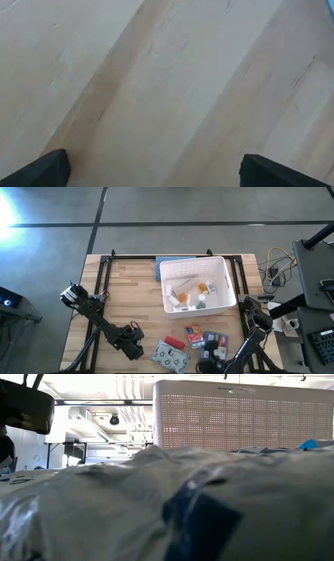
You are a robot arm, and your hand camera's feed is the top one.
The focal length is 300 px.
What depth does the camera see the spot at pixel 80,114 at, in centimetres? 10.6 cm
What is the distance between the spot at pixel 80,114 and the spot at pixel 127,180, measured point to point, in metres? 0.032 m
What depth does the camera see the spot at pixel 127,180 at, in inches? 4.4 in
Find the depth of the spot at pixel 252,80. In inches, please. 5.0 in
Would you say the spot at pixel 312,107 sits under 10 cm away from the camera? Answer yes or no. No
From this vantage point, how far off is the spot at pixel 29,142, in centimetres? 10.1 cm
